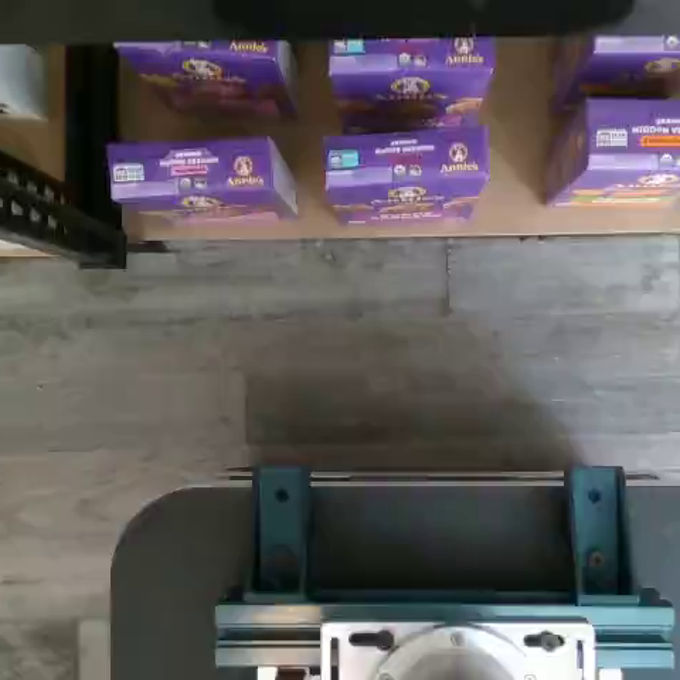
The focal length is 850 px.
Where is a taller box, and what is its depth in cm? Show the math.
Location: (414, 84)
Edge pixels: (333, 86), (488, 83)
Apparent size = √((488 − 333)² + (86 − 83)²) = 155 px
True size ≈ 13.6 cm
Depth = focal length × true size ÷ apparent size = 850 × 13.6 ÷ 155 = 74.6 cm
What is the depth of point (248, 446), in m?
1.00
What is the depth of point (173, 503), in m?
0.67
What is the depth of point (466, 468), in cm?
99.1
